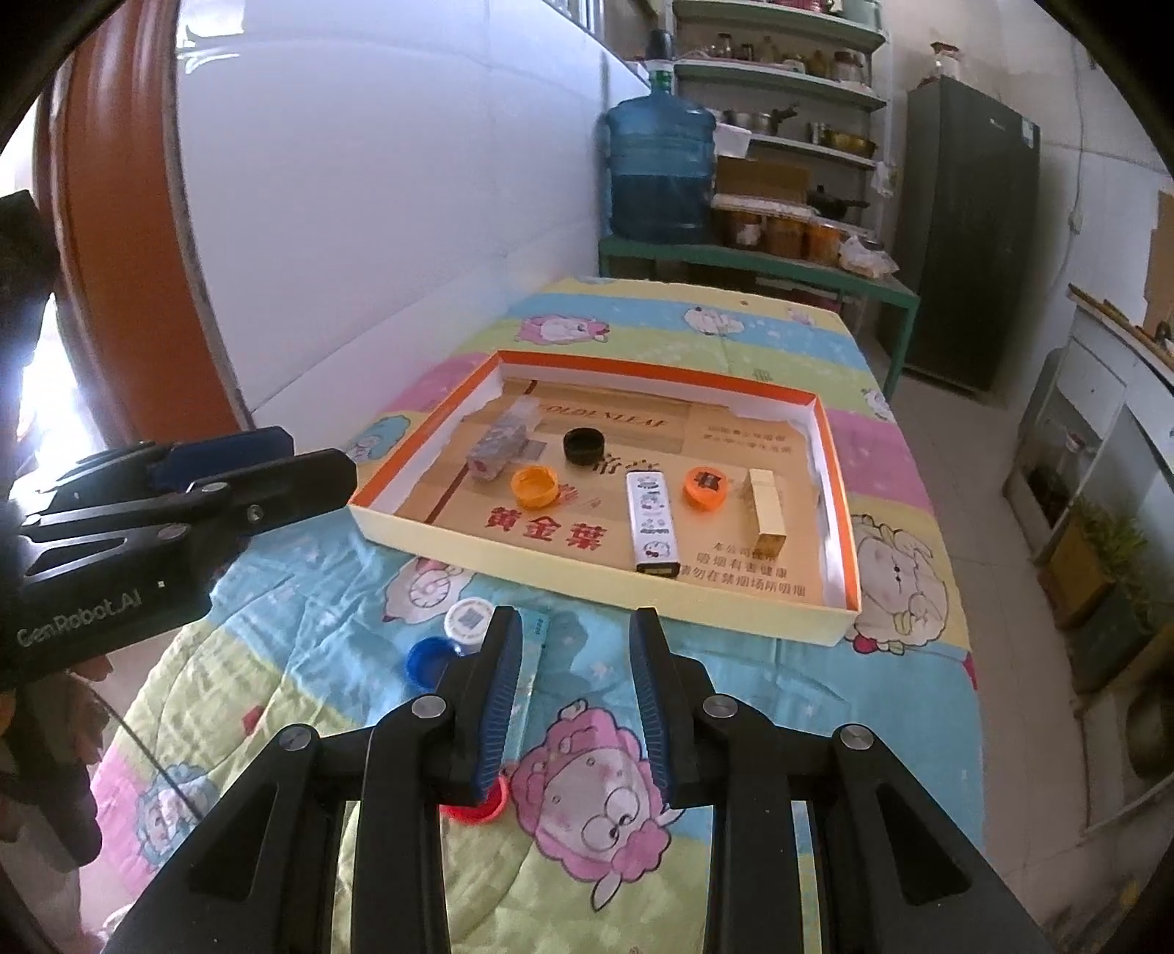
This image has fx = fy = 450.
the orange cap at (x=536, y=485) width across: 31 mm
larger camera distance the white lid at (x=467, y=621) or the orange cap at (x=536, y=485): The orange cap
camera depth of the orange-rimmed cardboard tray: 372 mm
